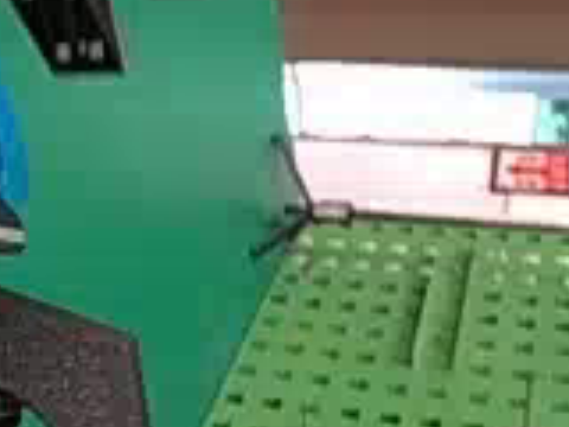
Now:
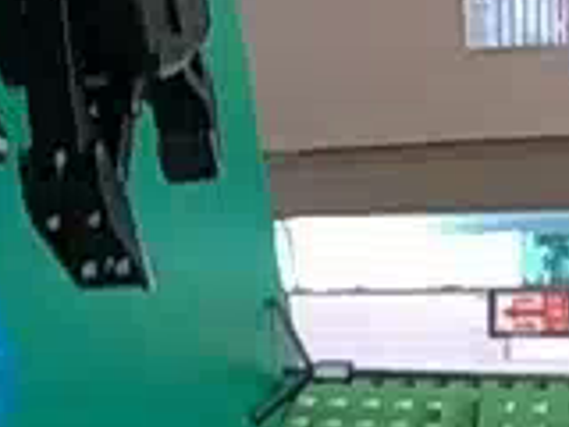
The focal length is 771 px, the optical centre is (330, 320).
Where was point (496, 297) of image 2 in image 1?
[500, 153]
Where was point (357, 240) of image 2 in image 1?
[367, 91]
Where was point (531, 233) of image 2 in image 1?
[548, 98]
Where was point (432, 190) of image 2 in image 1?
[447, 42]
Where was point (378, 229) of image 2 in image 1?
[390, 81]
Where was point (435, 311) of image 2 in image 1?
[438, 164]
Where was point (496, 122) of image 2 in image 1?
out of view
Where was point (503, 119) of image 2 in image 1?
out of view
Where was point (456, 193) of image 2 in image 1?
[472, 47]
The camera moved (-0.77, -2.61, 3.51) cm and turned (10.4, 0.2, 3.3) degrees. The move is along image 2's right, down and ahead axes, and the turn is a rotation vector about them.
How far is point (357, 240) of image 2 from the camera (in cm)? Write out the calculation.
Match in image 1: (367, 91)
Lens distortion: small
Corrected for the turn = (367, 91) rotated by (-10.4, -0.2, -3.3) degrees = (354, 235)
Shift in y = 235 - 240 = -5 px, too small to triangulate
Estimated depth ≈ 320.8 cm
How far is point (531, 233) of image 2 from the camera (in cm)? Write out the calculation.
Match in image 1: (548, 98)
Lens distortion: small
Corrected for the turn = (548, 98) rotated by (-10.4, -0.2, -3.3) degrees = (529, 232)
Shift in x = 529 - 531 = -2 px, too small to triangulate
Estimated depth ≈ 339.9 cm
